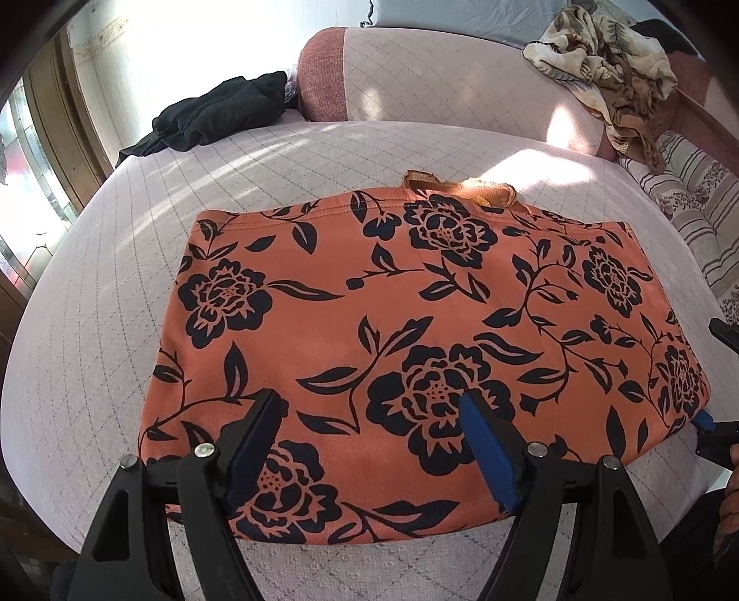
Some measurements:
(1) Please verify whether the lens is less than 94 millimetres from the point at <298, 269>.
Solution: No
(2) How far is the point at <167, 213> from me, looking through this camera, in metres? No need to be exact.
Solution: Close to 0.28 metres.
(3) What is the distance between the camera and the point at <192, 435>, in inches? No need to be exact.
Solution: Maybe 5 inches.
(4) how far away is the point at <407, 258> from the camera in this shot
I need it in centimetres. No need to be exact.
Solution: The depth is 19 centimetres.
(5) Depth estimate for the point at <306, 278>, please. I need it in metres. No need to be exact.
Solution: Maybe 0.18 metres.
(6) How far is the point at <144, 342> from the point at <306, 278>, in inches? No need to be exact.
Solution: roughly 6 inches
